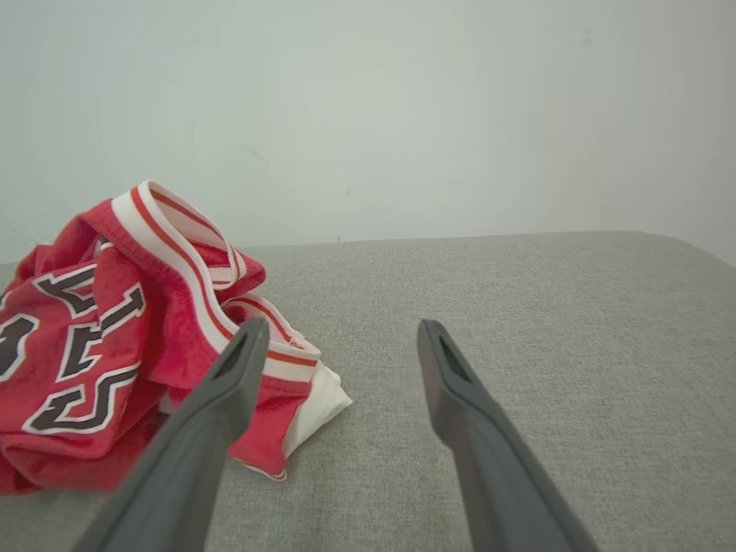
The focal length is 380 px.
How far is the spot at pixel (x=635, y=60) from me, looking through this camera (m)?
0.554
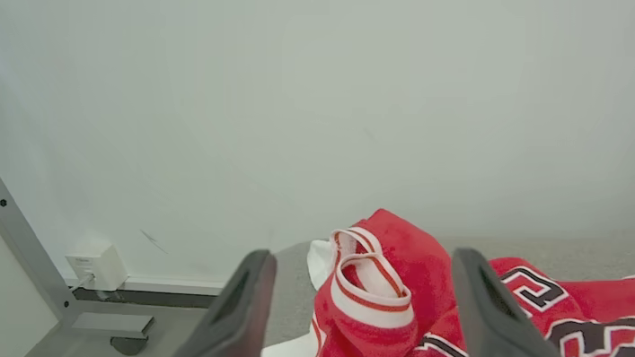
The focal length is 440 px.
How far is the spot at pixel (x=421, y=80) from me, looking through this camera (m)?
0.567
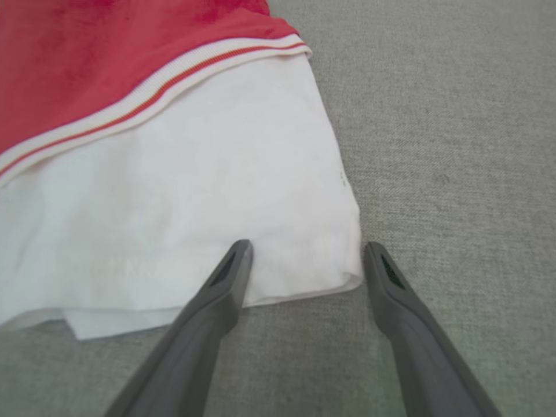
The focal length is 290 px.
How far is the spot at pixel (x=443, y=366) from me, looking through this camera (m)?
0.058
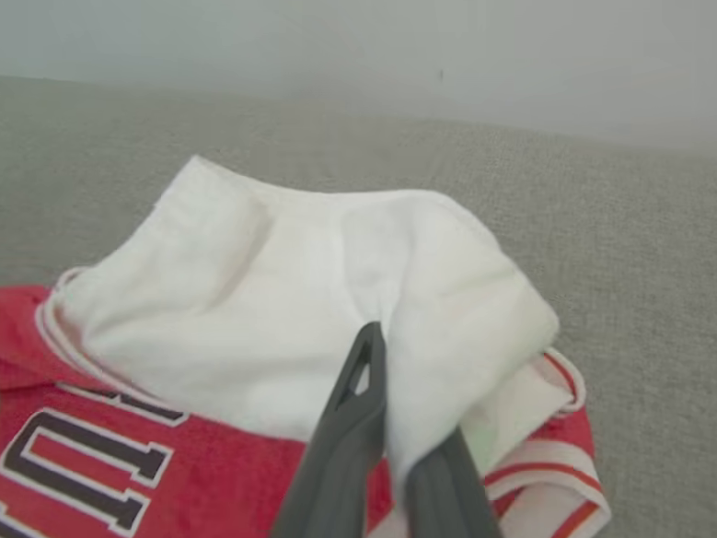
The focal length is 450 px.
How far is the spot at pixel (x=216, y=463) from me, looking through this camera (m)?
0.154
